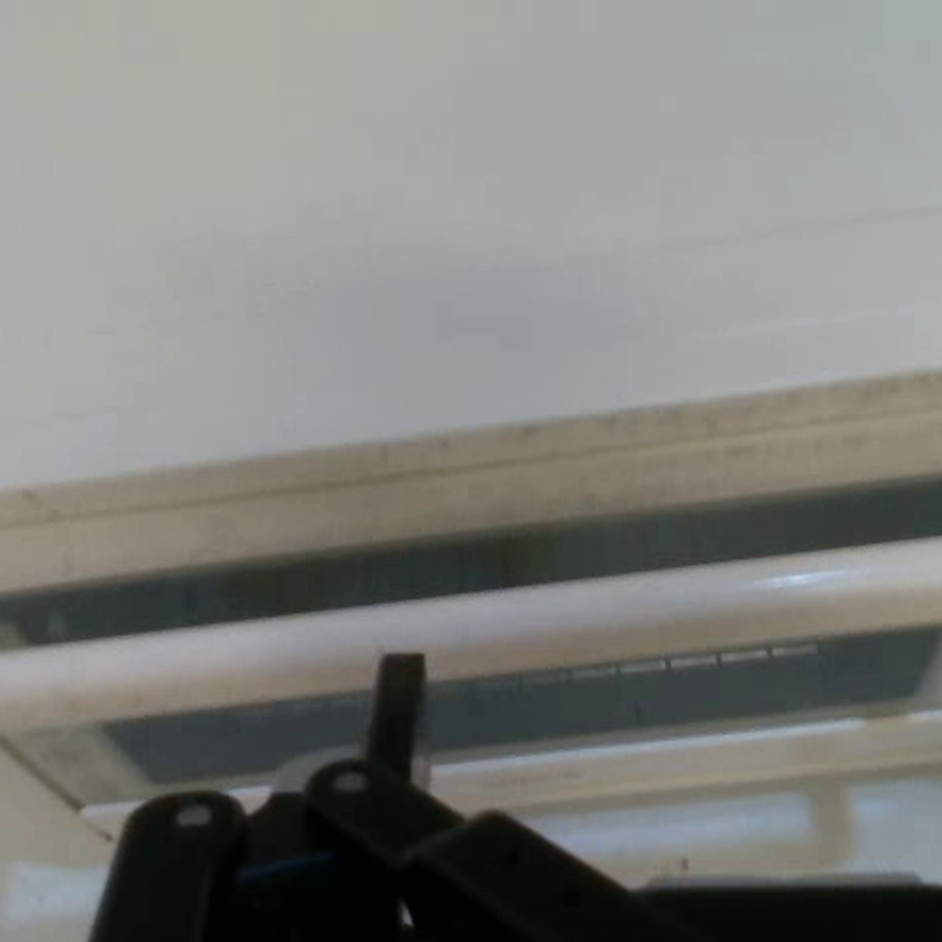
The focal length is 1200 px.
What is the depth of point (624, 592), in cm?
31.4
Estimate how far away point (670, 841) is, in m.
0.514
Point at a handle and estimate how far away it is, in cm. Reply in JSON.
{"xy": [490, 634], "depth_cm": 31.4}
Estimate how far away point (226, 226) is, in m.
0.374
